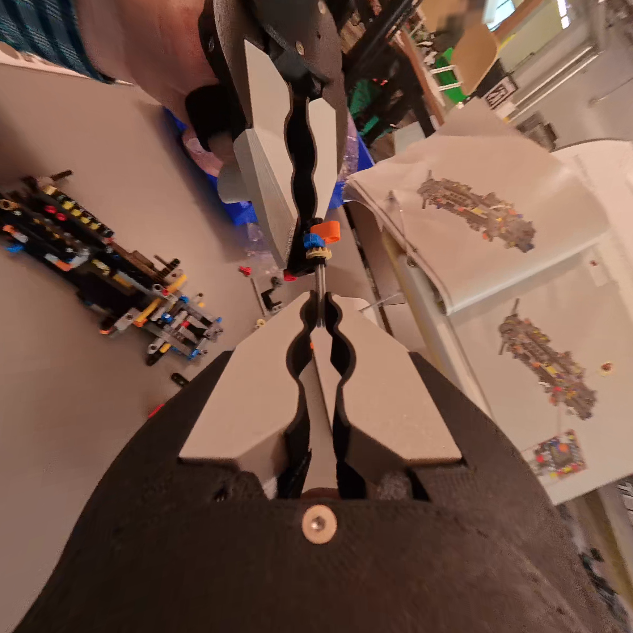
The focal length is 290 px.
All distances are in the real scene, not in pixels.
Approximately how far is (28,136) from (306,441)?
40.1cm

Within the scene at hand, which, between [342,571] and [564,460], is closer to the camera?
[342,571]

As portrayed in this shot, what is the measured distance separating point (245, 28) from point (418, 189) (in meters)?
0.255

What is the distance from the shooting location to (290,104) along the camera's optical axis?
153mm

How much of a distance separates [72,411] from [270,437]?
0.253m

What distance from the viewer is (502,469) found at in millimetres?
60

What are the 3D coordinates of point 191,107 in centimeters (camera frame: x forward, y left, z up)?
(15.4, 6.4, 10.7)

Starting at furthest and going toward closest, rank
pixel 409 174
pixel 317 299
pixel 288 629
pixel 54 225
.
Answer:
pixel 409 174, pixel 54 225, pixel 317 299, pixel 288 629

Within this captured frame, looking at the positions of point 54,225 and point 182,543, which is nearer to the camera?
point 182,543

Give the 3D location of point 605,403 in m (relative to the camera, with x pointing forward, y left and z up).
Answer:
(0.309, -0.315, -0.095)

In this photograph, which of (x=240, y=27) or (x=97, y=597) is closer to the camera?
(x=97, y=597)

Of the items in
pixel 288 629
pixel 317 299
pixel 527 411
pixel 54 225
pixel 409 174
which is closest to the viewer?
pixel 288 629

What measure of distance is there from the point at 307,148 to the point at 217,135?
0.159ft

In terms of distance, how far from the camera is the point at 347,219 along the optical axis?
2.057ft

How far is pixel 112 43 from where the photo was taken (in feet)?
0.616

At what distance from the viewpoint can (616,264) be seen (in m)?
0.325

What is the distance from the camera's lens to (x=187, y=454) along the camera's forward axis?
6.4cm

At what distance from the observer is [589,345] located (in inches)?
12.31

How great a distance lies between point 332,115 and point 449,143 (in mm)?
264

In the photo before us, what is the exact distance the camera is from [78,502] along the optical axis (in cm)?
21.9

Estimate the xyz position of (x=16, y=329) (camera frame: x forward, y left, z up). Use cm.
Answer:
(23.2, 23.3, -1.0)

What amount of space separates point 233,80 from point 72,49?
15.9cm

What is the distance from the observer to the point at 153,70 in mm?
183
